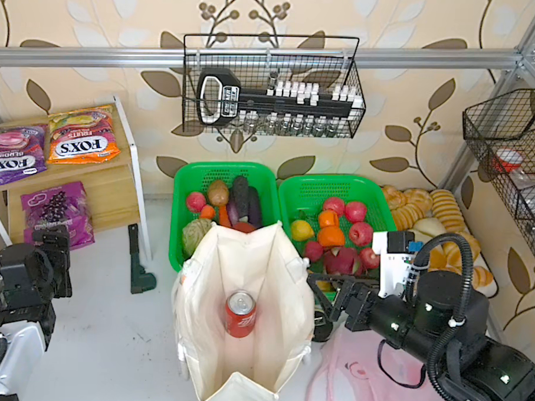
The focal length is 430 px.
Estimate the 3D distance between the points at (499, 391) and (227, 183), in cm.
83.6
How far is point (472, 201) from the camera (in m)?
1.159
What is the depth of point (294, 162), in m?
1.167
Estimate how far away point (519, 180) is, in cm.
83.0
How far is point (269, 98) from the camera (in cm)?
84.4
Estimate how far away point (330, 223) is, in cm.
110.2
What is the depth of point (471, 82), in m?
1.002
